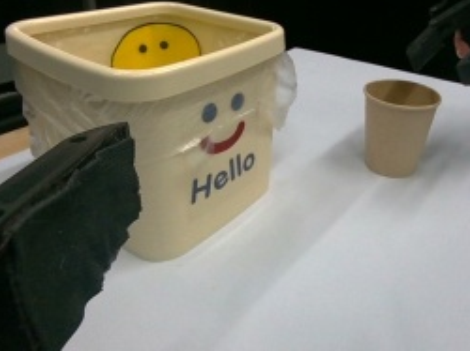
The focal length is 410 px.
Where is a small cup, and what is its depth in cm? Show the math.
Location: (401, 143)
Opposite edges: (403, 81), (403, 177)
Size in the image = 177 − 81 = 96 px
Real size ≈ 9.9 cm
Distance = focal length × real size ÷ size in the image = 410 × 9.9 ÷ 96 = 42.3 cm
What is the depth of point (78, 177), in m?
0.073
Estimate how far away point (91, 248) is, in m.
0.076
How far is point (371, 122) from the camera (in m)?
0.391
